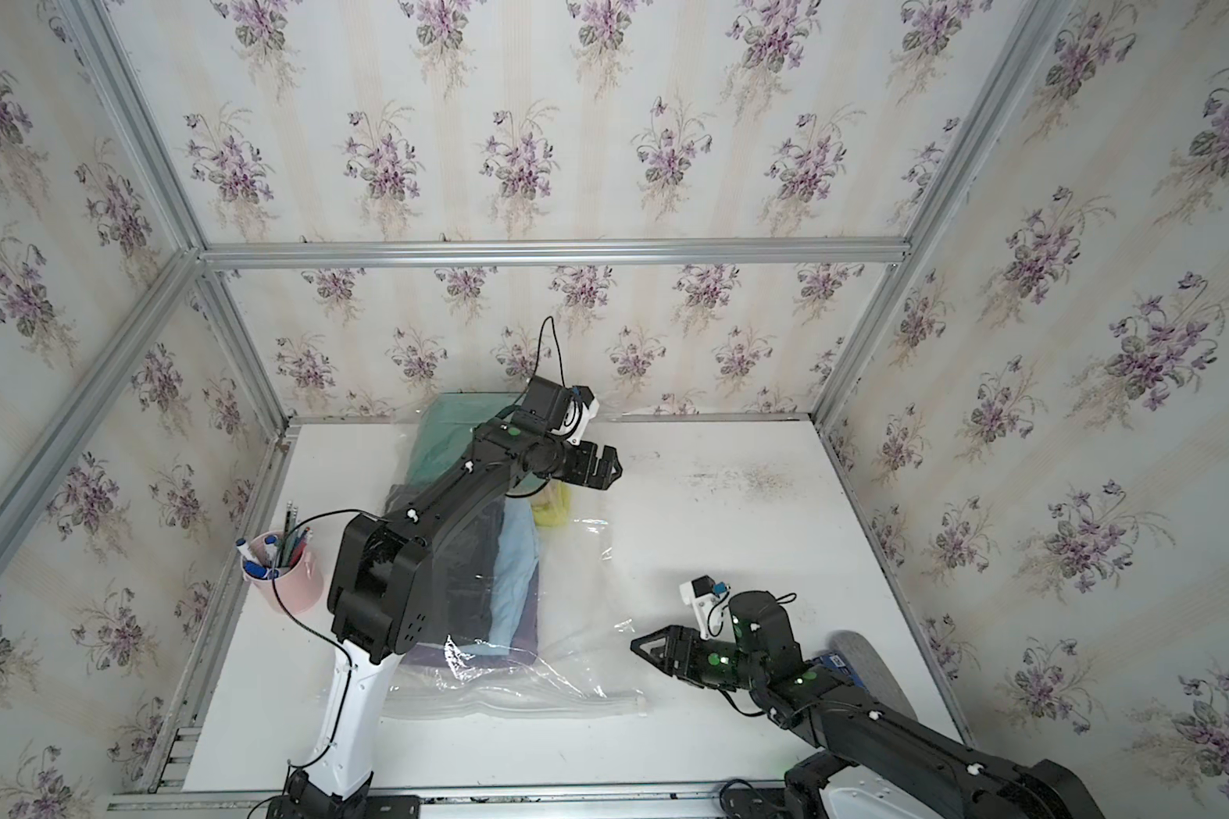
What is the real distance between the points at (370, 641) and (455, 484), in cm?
18.3
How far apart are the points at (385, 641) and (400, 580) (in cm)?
7.0
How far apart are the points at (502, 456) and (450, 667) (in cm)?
34.3
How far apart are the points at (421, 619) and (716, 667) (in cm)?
39.7
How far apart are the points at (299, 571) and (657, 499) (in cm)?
64.8
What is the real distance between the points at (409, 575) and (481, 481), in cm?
14.4
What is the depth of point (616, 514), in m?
1.037
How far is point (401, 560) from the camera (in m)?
0.541
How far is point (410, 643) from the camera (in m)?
0.580
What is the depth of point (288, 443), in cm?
120.3
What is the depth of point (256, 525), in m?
1.071
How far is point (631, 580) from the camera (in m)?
0.983
